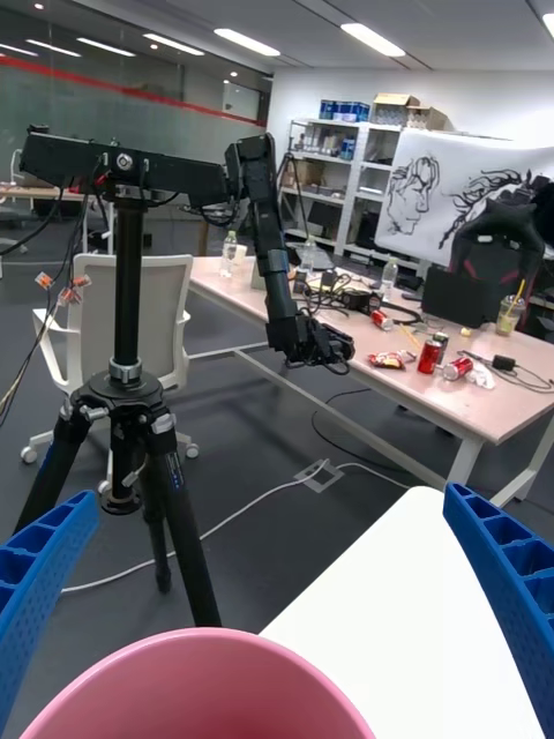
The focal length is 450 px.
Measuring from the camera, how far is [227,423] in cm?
238.7

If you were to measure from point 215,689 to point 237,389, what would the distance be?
2.524 meters

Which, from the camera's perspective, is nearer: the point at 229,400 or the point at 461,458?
the point at 461,458

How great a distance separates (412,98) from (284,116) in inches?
83.60

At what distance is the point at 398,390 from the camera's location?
1.321 m

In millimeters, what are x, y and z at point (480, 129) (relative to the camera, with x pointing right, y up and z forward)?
(2586, 3043, 5642)

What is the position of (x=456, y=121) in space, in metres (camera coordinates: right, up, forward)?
(2.351, 3.241, 5.817)

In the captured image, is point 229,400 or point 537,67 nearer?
point 229,400

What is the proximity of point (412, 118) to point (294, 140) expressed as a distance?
1.732 meters

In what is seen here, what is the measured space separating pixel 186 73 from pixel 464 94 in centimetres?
379.2

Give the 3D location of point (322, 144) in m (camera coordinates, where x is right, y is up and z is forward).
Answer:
(0.700, 3.340, 6.630)

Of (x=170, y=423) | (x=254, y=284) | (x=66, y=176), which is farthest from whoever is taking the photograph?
(x=254, y=284)

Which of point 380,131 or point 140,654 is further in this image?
point 380,131

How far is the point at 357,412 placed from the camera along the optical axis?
2690 millimetres

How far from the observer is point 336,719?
0.702 feet

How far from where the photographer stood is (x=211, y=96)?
6.621 m

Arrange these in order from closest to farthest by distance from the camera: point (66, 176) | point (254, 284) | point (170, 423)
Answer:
point (66, 176), point (170, 423), point (254, 284)

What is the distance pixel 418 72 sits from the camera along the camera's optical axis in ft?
19.620

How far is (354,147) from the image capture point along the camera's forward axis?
6434 millimetres

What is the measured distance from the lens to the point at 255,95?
22.826 ft

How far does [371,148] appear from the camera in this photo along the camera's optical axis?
21.160 ft

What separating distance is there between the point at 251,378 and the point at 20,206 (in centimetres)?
417.9

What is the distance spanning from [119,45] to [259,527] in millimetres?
6649
